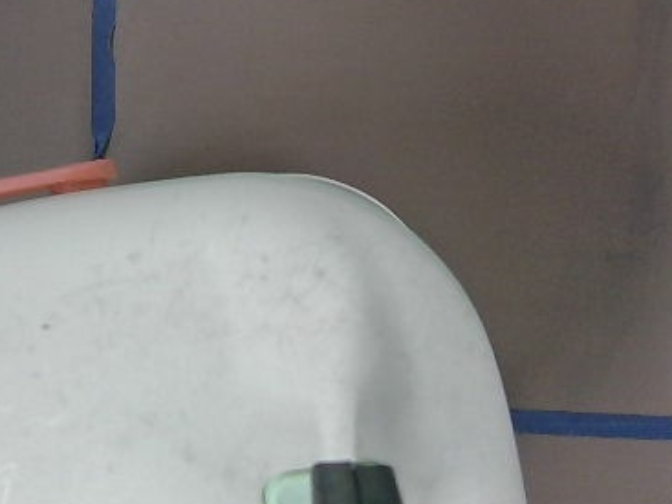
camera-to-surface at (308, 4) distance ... 0.34 m
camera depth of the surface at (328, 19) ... 0.34 m
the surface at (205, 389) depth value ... 0.17 m
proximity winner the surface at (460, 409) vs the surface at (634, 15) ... the surface at (460, 409)
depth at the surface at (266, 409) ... 0.17 m
